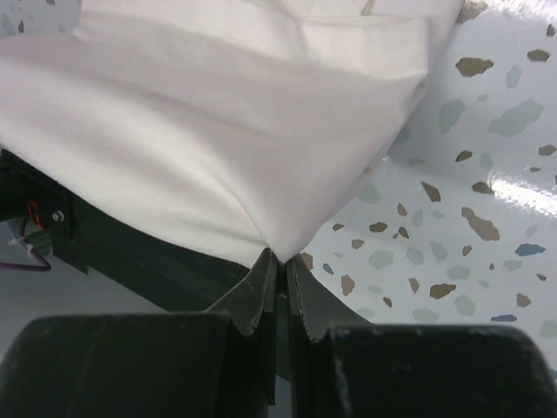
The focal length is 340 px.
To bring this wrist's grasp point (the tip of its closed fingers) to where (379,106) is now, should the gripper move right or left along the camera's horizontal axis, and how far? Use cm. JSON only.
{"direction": "right", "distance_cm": 5.6}

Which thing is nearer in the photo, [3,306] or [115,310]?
[115,310]

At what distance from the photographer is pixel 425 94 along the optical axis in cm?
21.5

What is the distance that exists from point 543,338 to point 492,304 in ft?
0.132

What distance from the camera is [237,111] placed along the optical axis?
0.623 feet

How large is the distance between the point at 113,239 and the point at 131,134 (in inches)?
11.39

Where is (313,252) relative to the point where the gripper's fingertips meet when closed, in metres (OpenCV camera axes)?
(0.026, 0.015, 0.147)

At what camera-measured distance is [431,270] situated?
0.847ft

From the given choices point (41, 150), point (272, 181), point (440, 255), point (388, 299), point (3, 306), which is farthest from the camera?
point (3, 306)

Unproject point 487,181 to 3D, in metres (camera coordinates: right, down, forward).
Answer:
(0.131, -0.021, 0.220)

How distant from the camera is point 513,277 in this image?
235mm

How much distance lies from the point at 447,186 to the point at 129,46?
24.2 cm

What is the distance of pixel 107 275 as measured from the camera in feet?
1.434

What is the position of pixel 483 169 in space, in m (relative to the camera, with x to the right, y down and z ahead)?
(0.127, -0.029, 0.218)

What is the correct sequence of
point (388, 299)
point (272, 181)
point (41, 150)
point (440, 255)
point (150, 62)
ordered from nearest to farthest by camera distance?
point (272, 181) < point (41, 150) < point (150, 62) < point (440, 255) < point (388, 299)

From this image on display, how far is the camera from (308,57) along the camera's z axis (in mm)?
221

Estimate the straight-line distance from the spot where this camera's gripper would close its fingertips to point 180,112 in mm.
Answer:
85

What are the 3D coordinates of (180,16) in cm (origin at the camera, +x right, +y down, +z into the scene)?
(-7.5, -14.1, 24.3)

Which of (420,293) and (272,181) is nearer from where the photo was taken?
(272,181)

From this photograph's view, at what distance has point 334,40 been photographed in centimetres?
21.4

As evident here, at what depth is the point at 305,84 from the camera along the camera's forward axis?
21.5 cm

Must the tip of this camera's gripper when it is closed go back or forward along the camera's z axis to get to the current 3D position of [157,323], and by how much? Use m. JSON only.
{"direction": "back", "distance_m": 0.116}

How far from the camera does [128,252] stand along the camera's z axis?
1.319 feet

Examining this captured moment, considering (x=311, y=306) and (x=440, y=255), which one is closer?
(x=311, y=306)

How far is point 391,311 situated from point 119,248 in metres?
0.313

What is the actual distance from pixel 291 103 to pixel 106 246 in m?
0.325

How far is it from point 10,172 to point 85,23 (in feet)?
0.876
